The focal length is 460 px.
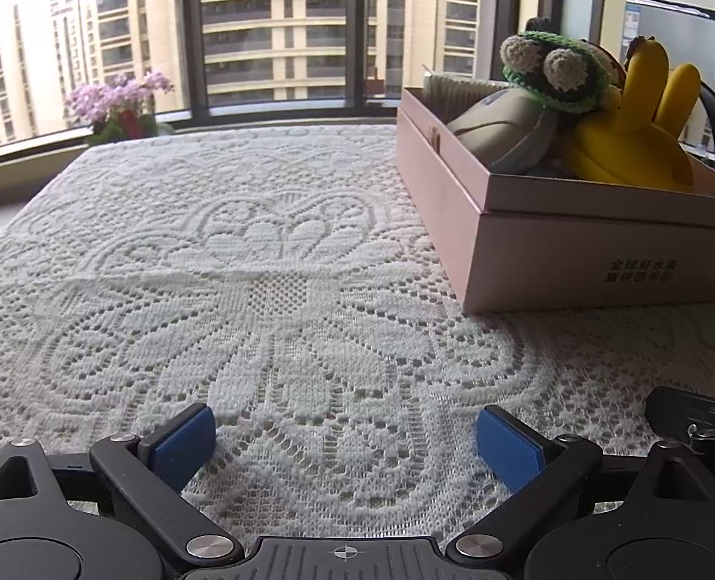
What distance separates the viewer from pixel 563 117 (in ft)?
0.74

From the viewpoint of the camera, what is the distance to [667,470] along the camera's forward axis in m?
0.07

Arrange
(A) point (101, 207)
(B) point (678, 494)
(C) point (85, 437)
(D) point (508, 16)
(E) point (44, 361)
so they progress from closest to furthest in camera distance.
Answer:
(B) point (678, 494), (C) point (85, 437), (E) point (44, 361), (A) point (101, 207), (D) point (508, 16)

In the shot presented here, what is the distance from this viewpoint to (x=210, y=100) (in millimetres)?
1793

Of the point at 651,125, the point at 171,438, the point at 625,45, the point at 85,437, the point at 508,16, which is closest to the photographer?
the point at 171,438

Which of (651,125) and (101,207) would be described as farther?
(101,207)

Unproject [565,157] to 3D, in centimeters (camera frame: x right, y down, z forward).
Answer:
(11.9, -7.6, 23.6)

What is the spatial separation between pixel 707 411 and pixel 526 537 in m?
0.10

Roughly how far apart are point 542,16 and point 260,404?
1932 mm

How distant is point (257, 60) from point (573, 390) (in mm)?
1925

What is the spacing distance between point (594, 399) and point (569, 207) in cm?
8.1

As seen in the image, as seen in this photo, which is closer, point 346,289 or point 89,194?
point 346,289

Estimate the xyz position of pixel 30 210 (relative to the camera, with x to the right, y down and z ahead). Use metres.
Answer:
(-0.276, -0.069, 0.311)

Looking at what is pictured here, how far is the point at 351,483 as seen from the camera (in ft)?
0.46

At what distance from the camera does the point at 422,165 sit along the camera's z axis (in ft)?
0.90

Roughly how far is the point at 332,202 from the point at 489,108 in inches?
4.78

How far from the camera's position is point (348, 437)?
6.03 inches

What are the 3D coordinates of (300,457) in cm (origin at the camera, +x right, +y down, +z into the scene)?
(-1.9, 5.7, 14.7)

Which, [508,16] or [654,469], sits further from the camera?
[508,16]

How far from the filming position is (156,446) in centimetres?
9.6

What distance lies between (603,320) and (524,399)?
0.251 ft

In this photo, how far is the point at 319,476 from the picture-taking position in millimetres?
140

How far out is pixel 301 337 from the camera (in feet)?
0.65
